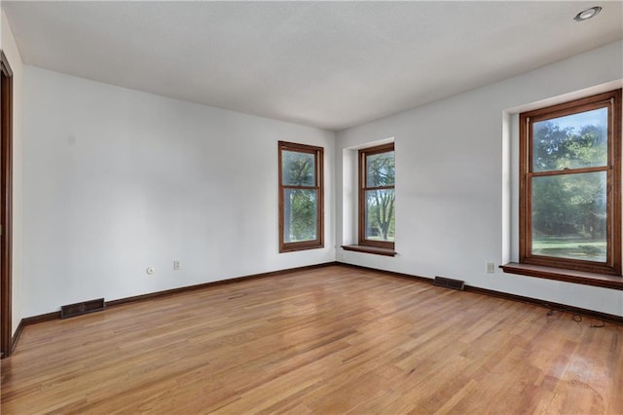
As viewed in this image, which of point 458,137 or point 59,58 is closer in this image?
point 59,58

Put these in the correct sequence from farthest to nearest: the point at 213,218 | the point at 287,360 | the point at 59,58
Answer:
the point at 213,218, the point at 59,58, the point at 287,360

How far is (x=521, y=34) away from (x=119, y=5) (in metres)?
3.31

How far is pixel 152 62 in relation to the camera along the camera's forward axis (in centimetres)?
304

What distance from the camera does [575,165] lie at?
3289mm

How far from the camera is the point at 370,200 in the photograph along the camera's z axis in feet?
18.9

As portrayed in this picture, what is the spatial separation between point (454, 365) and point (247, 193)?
3622mm

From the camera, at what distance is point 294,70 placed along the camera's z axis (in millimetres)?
3248

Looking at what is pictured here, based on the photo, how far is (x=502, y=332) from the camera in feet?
8.75

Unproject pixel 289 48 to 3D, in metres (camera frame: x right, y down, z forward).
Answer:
(-0.21, -1.50, 2.79)

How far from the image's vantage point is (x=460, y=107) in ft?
13.3

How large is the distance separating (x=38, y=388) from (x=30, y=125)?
2586mm

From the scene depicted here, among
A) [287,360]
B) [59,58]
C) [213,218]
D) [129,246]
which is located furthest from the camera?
[213,218]

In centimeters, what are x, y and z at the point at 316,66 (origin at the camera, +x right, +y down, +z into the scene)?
(6, -150, 316)

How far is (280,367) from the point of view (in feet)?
6.97

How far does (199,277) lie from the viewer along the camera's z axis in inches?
167

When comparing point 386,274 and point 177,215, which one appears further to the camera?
point 386,274

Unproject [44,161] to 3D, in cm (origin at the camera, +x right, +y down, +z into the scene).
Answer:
(-283, -49, 313)

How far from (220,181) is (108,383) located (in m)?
2.96

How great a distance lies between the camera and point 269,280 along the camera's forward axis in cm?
476

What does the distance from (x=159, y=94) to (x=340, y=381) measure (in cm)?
397

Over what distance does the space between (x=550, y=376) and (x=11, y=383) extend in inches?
142

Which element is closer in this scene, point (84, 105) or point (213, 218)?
point (84, 105)
